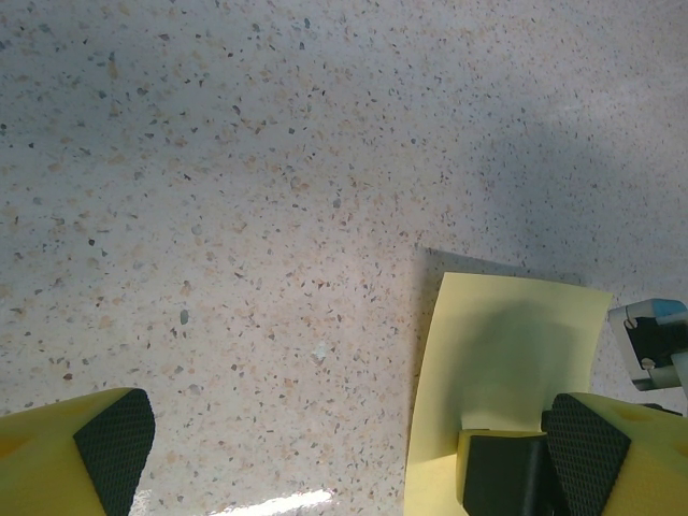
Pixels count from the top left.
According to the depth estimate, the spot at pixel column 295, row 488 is 18.5 cm from the camera.
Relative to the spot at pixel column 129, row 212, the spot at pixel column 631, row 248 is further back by 23.1 cm.
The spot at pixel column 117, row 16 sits 14.8 cm from the camera.
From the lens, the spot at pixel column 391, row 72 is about 22.0 cm away.
